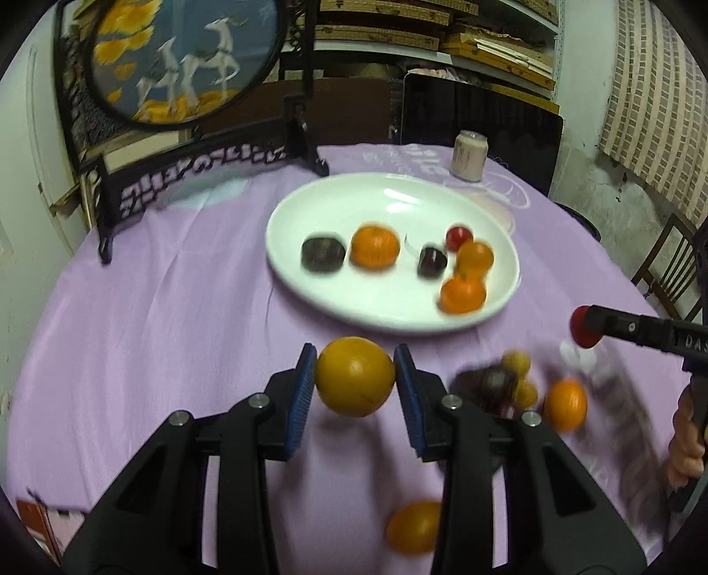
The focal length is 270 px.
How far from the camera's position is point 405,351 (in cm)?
11.2

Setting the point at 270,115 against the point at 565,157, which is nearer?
the point at 270,115

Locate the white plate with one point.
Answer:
(319, 291)

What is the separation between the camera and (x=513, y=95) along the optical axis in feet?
3.047

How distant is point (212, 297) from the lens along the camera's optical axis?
22.5 centimetres

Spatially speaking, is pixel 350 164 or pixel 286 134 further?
pixel 350 164

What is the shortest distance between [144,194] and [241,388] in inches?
13.86

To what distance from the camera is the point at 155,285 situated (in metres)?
0.227

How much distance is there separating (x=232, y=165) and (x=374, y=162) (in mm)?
279

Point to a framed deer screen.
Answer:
(186, 61)

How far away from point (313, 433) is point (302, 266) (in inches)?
5.73

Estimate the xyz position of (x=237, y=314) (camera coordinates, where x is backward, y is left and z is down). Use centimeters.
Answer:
(-21.3, 9.8, 2.9)

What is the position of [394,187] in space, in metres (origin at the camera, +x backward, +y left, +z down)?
(-0.351, -0.055, -0.126)

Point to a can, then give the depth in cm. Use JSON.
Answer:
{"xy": [470, 156], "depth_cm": 42.5}

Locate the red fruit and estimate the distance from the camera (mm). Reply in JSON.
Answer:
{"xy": [583, 326], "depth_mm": 136}

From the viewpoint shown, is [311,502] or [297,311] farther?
[297,311]

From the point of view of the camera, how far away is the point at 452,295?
200 mm

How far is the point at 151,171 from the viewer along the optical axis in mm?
299

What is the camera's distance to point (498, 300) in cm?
19.7

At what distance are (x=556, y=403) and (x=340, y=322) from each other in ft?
0.583

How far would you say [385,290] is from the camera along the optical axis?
0.776 feet
